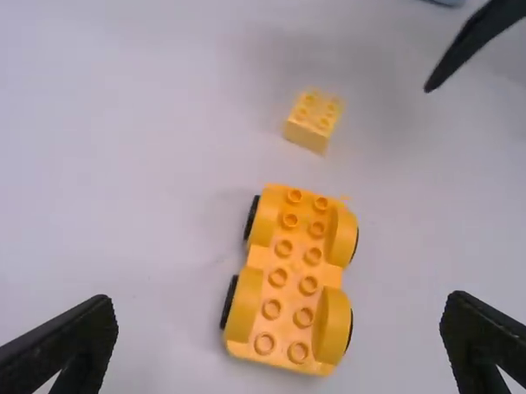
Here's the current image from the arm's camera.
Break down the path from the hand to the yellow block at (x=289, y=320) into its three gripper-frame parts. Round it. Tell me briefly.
0 centimeters to the right, 6 centimeters down and 5 centimeters forward in the hand's frame.
